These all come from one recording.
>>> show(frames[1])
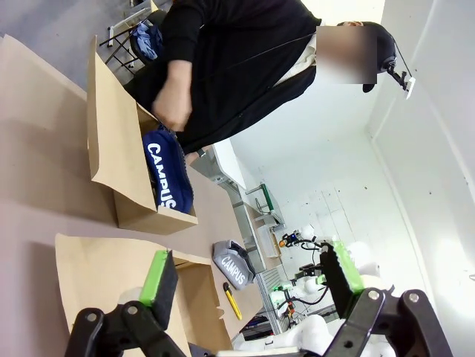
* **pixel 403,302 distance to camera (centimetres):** 9
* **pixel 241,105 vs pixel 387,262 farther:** pixel 387,262
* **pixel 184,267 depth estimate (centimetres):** 58
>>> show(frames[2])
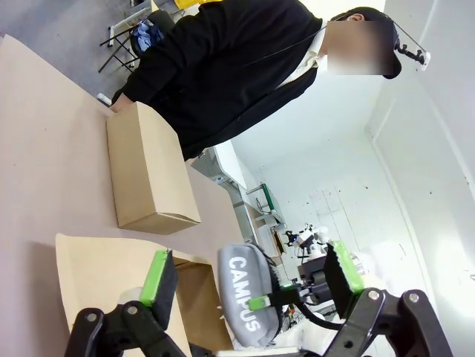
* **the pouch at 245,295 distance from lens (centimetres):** 49
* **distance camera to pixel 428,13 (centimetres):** 160
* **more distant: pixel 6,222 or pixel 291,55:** pixel 291,55
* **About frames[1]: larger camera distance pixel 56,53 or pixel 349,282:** pixel 56,53
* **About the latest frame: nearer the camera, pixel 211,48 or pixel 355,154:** pixel 211,48
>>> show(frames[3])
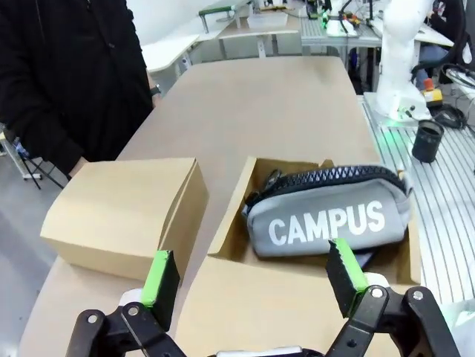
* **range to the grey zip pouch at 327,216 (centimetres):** 32
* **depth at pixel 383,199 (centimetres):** 29
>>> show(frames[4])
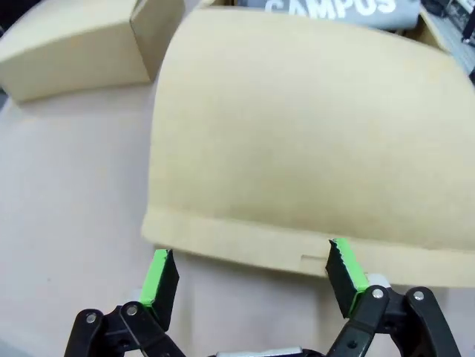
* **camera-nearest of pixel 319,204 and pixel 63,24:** pixel 319,204
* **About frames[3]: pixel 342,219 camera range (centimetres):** 31
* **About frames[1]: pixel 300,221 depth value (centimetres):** 360
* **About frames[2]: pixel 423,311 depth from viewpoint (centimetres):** 8
